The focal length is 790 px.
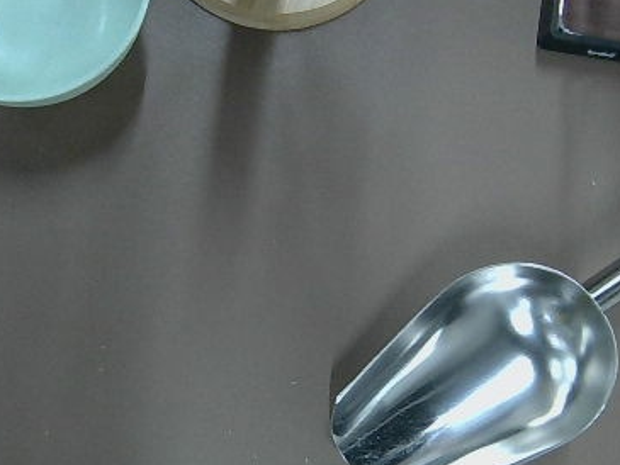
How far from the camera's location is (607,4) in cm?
48.0

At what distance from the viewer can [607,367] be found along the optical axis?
1.329 feet

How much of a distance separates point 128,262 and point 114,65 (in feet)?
0.345

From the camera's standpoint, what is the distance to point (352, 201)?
1.468 feet

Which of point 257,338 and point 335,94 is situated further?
point 335,94

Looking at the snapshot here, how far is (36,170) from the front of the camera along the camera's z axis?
42.6cm

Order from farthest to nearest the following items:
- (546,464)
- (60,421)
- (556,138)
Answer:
1. (556,138)
2. (546,464)
3. (60,421)

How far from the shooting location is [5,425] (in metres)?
0.402

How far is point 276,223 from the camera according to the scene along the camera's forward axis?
439 mm

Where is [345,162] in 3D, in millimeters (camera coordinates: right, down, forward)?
(20, -40, 450)

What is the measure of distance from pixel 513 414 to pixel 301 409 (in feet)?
0.358

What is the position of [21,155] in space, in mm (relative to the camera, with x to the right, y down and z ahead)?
(-160, -43, 426)

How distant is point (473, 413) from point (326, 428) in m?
0.077

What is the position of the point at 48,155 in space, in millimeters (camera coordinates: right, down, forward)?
(-145, -43, 428)

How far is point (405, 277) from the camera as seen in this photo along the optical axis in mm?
445

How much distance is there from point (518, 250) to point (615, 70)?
0.121 m

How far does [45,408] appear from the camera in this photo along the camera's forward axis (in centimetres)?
40.6

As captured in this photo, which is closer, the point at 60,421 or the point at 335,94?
the point at 60,421

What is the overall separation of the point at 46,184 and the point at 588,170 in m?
0.306

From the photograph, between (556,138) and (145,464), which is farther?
(556,138)

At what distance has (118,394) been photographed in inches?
16.24

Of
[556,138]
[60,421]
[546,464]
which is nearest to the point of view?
[60,421]

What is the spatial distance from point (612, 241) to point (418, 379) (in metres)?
0.144
